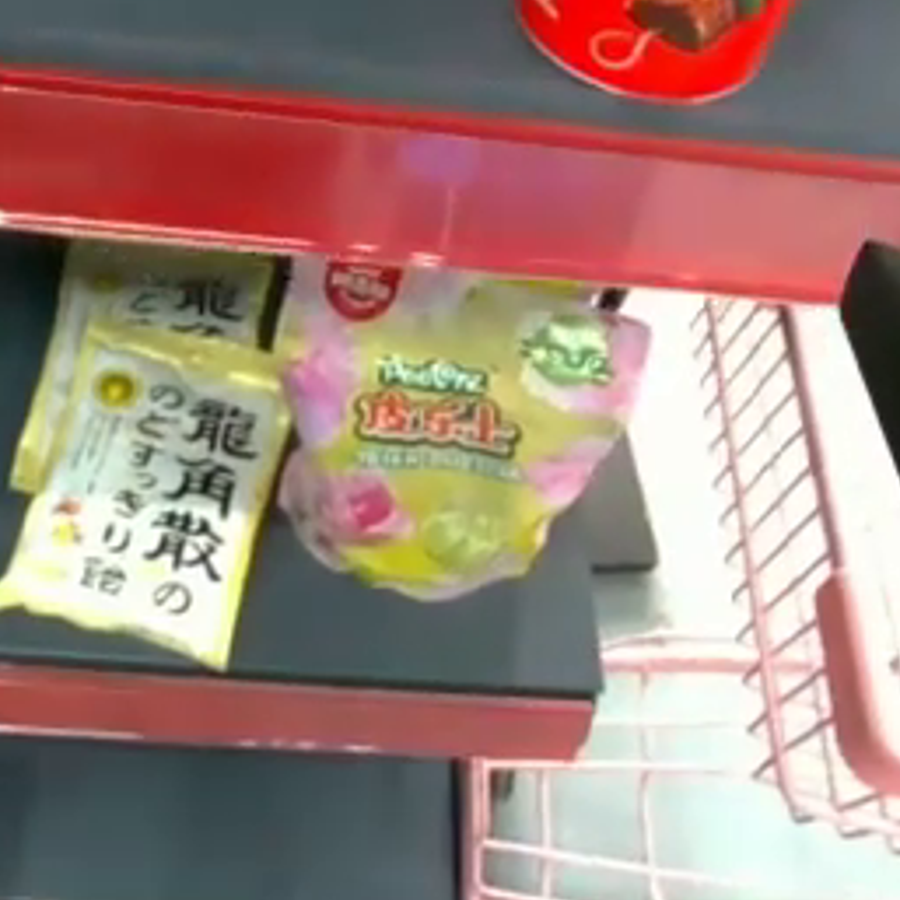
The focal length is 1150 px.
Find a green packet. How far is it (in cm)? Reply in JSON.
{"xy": [453, 425], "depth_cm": 56.1}
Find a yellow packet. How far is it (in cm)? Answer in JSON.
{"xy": [159, 481], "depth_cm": 64.1}
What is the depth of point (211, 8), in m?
0.286
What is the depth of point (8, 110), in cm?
27.5
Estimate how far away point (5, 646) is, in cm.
60.3
